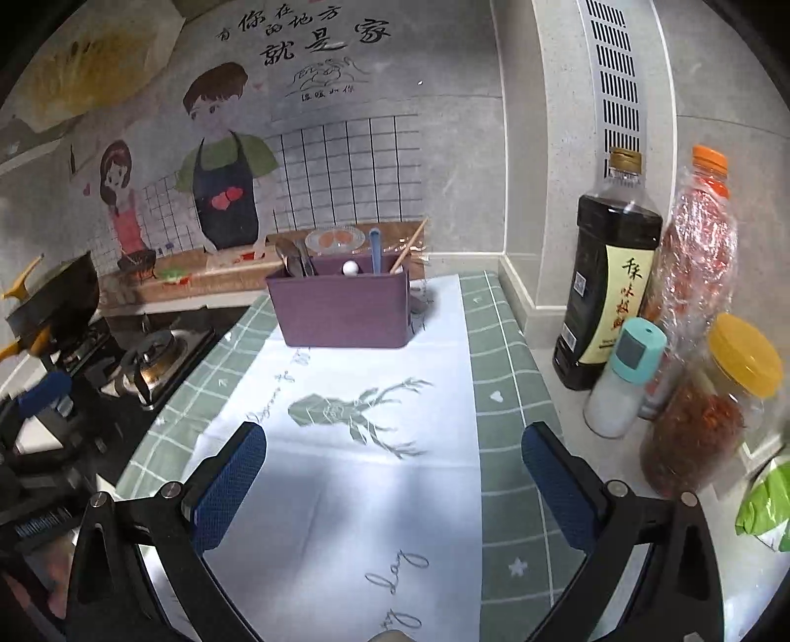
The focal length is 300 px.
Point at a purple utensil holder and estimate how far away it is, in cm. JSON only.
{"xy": [330, 308], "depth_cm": 38.3}
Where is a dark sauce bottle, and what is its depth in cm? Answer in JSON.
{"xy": [618, 221], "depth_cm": 19.9}
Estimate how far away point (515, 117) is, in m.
0.343
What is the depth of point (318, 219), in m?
0.527
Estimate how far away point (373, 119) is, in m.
0.413
